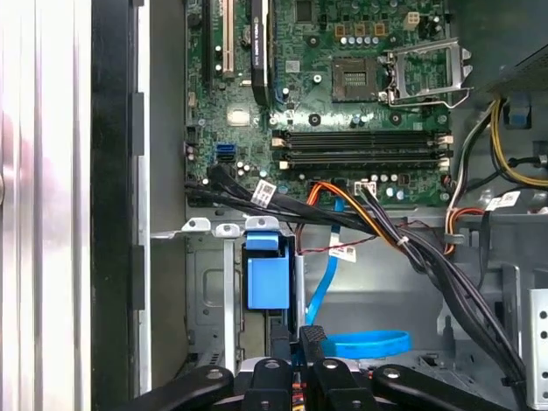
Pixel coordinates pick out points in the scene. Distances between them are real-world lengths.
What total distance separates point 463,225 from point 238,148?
20.8 centimetres

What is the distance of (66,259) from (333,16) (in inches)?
13.89

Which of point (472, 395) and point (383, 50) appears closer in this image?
point (472, 395)

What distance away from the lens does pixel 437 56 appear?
32.4 cm

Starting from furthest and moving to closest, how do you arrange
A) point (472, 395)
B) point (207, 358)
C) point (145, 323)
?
1. point (207, 358)
2. point (145, 323)
3. point (472, 395)

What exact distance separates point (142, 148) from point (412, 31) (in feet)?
0.931

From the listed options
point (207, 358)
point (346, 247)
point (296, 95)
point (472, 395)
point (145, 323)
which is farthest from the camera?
point (296, 95)

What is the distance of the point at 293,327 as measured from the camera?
18.9cm

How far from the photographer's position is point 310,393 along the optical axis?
0.375ft

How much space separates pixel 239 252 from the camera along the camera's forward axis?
0.189 m

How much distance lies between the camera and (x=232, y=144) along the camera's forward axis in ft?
1.043

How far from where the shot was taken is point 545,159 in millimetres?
329

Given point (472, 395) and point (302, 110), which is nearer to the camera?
point (472, 395)

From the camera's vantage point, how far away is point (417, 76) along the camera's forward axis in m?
0.324

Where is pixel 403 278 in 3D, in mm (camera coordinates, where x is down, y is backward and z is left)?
(71, -336, -126)

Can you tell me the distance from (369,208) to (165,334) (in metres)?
0.185

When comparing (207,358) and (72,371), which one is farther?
(72,371)

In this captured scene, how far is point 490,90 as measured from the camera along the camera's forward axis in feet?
0.951

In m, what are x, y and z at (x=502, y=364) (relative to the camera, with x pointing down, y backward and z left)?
(0.095, -0.206, -0.137)

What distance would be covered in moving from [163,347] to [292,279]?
0.422ft

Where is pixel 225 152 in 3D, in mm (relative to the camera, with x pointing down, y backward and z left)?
(-49, -320, 45)

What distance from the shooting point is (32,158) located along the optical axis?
0.348 metres

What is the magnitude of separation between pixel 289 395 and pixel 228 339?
9.3cm
